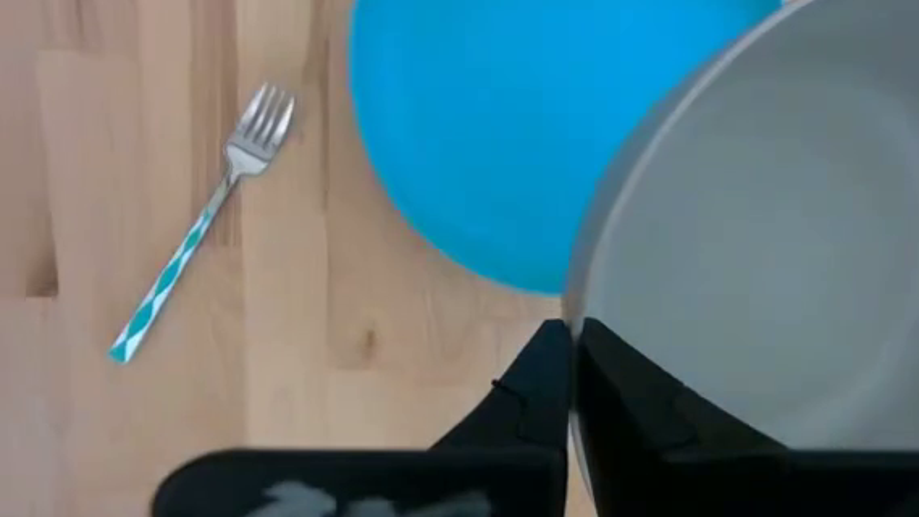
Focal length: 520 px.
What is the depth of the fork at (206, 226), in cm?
28.6
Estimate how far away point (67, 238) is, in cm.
26.8
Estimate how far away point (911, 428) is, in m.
0.160
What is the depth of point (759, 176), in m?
0.145
